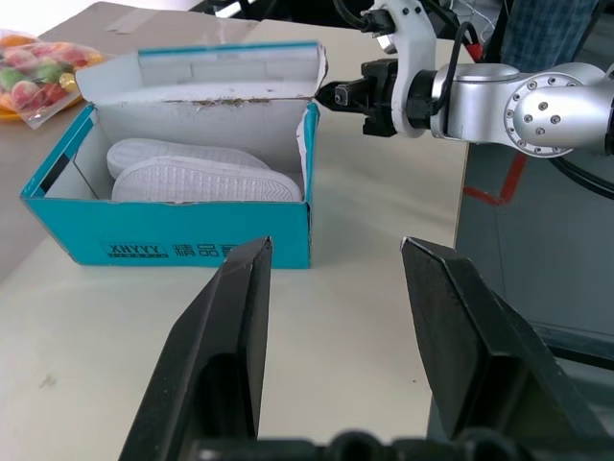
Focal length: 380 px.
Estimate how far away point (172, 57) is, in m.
0.347
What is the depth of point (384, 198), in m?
0.377
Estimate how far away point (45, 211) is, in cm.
27.2
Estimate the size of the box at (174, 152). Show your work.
Actual size ~ 20.8 cm
Endpoints: (50, 151), (313, 155)
Size in the image = sqrt((313 - 50)**2 + (155 - 151)**2) = 263 px
